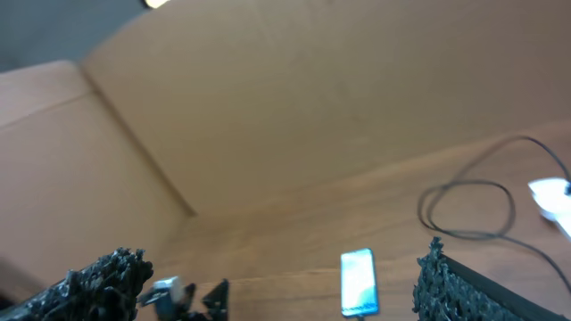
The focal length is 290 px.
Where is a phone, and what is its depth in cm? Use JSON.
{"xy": [359, 299], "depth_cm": 59.6}
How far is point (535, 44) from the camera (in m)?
0.681
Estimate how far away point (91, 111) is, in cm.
110.7
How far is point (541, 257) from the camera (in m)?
0.500
